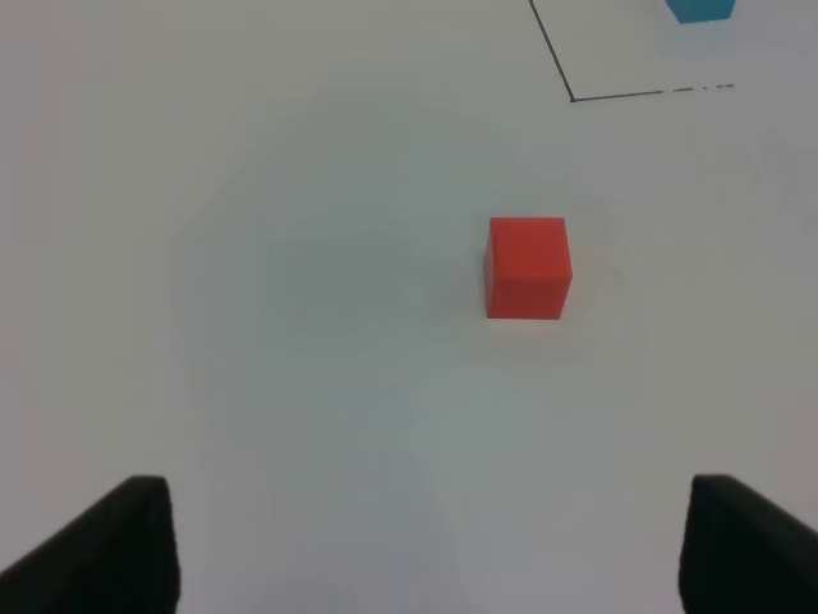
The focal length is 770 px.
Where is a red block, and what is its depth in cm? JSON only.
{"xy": [527, 265], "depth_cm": 38.4}
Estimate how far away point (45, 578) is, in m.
0.09
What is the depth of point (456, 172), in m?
0.49
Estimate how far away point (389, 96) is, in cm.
52.5
